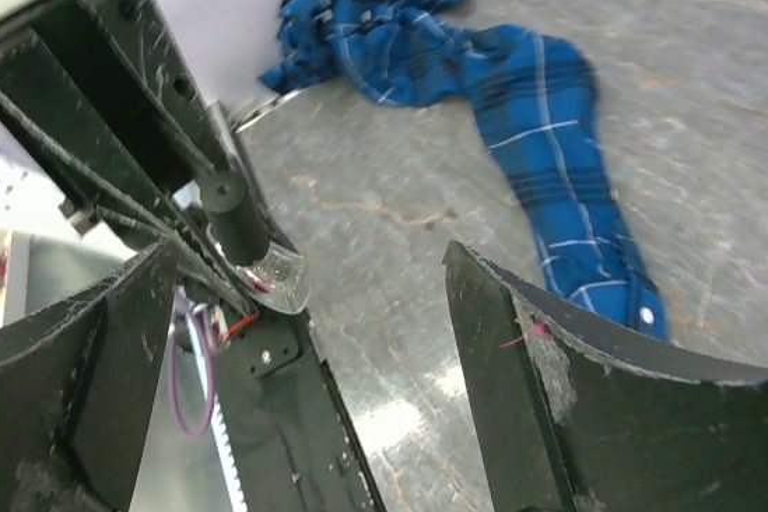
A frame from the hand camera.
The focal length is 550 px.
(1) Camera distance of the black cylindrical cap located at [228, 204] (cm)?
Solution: I'd estimate 15.8 cm.
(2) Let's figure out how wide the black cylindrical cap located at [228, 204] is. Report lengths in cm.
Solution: Looks like 1.5 cm.
